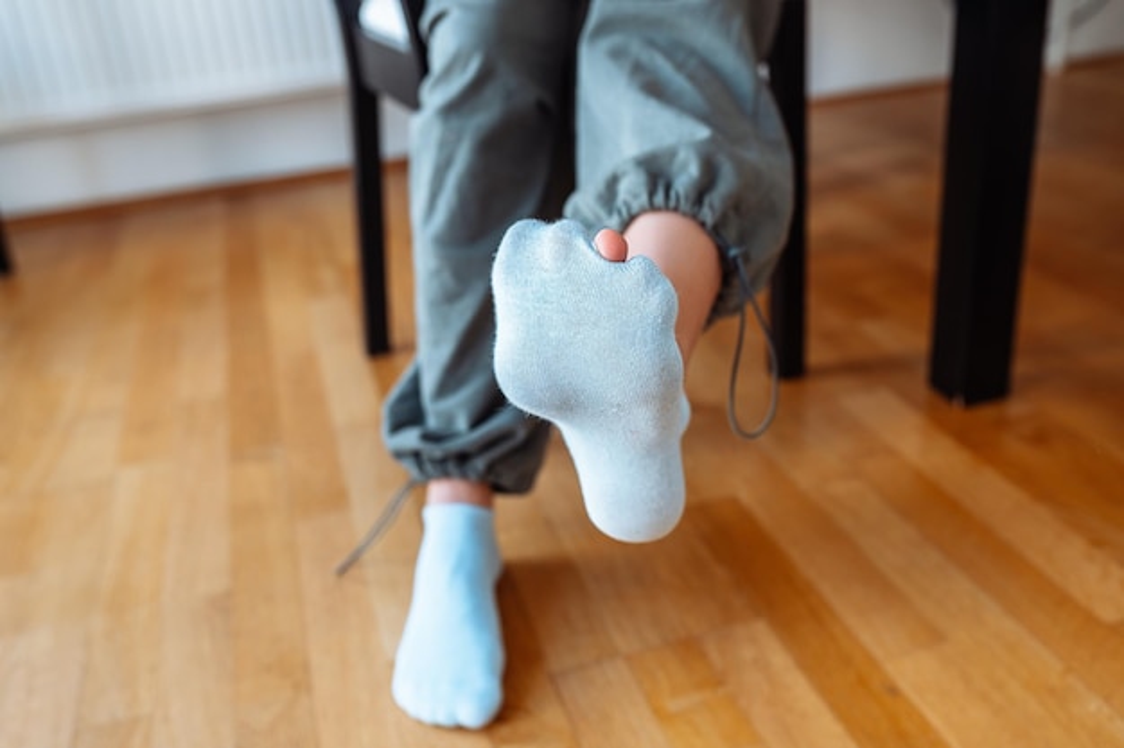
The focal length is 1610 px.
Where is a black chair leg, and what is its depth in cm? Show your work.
Pixel: (370, 221)
Opposite edges: (363, 90), (377, 354)
Apparent size = sqrt((377 - 363)^2 + (354 - 90)^2) = 264 px
True size: about 30.0 cm
Depth = focal length * true size / apparent size = 1610 * 30.0 / 264 = 183.0 cm
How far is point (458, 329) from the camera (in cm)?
137.4
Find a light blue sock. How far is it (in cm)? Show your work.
Pixel: (597, 368)
Opposite edges: (535, 221), (661, 533)
Apparent size = sqrt((661 - 535)^2 + (533 - 221)^2) = 336 px
True size: about 22.0 cm
Depth = focal length * true size / apparent size = 1610 * 22.0 / 336 = 105.4 cm
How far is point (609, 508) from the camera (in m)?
1.129
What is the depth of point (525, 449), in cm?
139.1
